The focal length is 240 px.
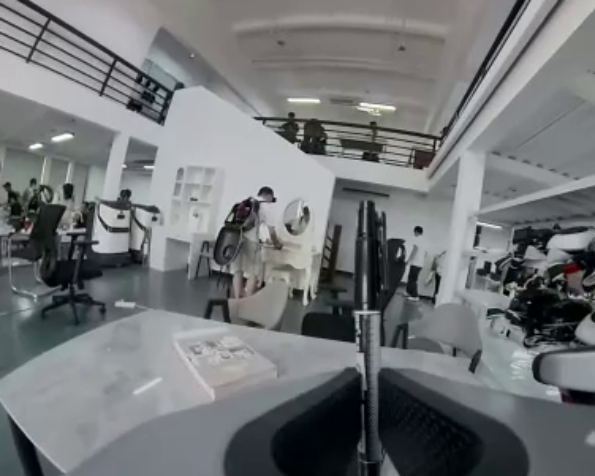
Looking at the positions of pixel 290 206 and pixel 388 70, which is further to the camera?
pixel 388 70

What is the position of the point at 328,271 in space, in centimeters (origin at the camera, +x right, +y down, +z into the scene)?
(66.3, 73.6, 524.3)

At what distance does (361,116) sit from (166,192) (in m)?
6.693

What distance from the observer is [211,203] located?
4396mm

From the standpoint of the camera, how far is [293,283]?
380.3cm

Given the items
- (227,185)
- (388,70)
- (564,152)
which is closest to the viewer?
(564,152)

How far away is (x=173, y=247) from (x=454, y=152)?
4.934 meters

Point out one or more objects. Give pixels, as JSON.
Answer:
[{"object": "marker", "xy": [369, 328]}]

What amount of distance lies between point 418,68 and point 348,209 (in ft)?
15.366

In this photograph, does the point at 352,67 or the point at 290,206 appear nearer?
the point at 290,206

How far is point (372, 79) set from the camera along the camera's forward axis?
6604 mm

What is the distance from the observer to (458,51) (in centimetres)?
384.1

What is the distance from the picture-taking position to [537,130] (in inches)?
65.58

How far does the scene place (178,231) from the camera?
435.3cm

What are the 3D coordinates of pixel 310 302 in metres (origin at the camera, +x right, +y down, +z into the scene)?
(0.186, 1.014, 3.690)

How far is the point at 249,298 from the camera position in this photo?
149.6 centimetres

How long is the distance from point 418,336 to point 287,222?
3.069 meters

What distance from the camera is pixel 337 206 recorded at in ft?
18.107
